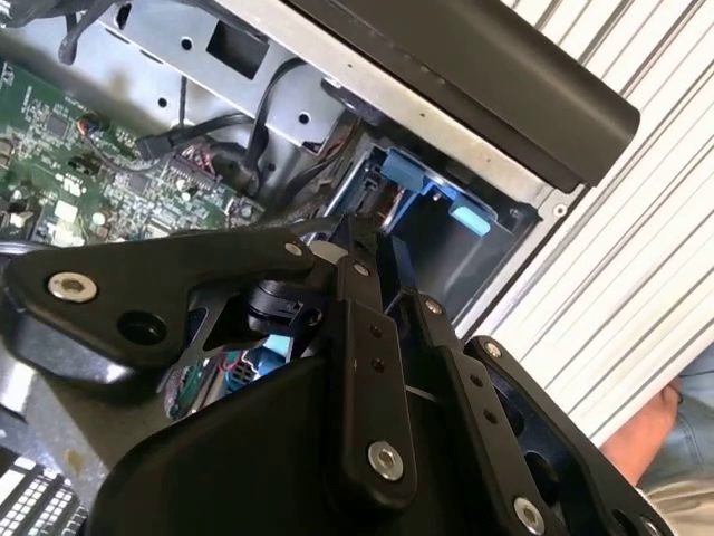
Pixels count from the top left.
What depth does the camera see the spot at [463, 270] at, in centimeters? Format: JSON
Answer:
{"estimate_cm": 21}
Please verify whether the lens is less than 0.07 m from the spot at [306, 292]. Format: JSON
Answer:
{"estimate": false}
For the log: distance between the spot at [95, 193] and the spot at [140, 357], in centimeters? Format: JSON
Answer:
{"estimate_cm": 29}
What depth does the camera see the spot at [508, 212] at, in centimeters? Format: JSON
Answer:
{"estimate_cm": 17}
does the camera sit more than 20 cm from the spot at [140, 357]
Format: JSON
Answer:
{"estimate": false}
